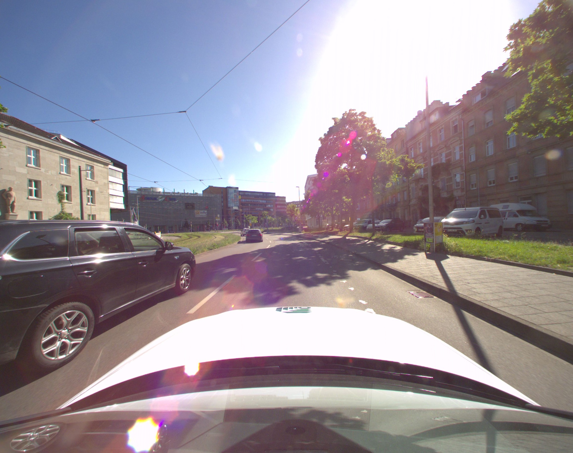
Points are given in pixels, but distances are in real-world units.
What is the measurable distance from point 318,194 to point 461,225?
11.8m

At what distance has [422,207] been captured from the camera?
36.6 metres

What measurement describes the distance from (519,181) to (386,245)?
20848mm

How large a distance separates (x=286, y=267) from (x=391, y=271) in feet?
11.6

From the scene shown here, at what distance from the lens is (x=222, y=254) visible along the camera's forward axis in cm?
1195

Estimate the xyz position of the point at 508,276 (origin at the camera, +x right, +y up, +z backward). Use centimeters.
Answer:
(485, -112, -477)

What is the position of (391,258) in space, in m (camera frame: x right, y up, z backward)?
(3.92, -1.29, -8.29)

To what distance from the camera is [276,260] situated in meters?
9.68

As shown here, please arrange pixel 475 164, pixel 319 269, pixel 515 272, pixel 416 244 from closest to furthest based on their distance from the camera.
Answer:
pixel 515 272
pixel 319 269
pixel 416 244
pixel 475 164

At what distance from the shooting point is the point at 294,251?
12.8 meters

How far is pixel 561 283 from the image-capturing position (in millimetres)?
4117

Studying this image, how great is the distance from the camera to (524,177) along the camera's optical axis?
21015 mm

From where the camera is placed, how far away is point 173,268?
15.1 ft

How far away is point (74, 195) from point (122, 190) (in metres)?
43.1

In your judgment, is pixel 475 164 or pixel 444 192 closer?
pixel 475 164

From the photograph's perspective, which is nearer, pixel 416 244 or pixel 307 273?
pixel 307 273

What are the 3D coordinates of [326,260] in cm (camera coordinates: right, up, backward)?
(155, -151, -925)

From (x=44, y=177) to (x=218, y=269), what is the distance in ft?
105

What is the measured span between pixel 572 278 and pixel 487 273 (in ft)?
4.20

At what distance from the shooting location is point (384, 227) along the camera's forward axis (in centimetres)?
2424

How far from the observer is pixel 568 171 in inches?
696

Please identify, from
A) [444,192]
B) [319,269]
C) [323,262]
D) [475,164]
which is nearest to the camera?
[319,269]

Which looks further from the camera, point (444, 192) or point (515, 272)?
point (444, 192)
